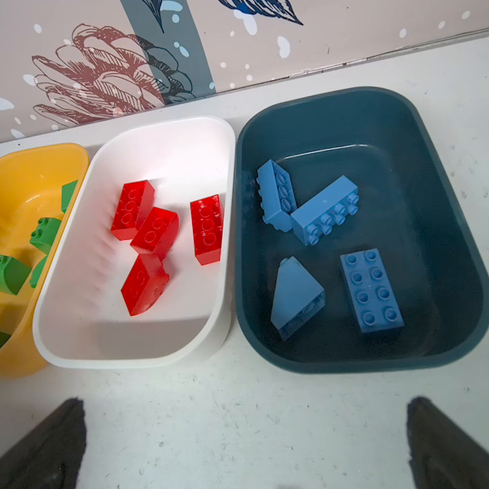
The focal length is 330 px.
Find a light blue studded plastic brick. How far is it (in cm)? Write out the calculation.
Location: (378, 312)
Endpoints: (358, 252), (383, 330)
Apparent span = √((383 − 358)² + (330 − 252)²) = 82 px
Actual span ≈ 6.2 cm
Depth = focal length × actual span ÷ apparent span = 330 × 6.2 ÷ 82 = 25.0 cm
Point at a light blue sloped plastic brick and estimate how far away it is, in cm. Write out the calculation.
Location: (278, 201)
Endpoints: (271, 159), (282, 231)
Apparent span = √((282 − 271)² + (231 − 159)²) = 73 px
Actual span ≈ 7.1 cm
Depth = focal length × actual span ÷ apparent span = 330 × 7.1 ÷ 73 = 32.1 cm
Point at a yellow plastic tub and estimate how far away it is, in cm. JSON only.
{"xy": [12, 195], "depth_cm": 42.2}
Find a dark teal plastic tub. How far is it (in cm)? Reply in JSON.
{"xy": [355, 133], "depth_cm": 34.7}
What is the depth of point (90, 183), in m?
0.342
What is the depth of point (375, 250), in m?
0.274
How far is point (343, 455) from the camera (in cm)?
22.7
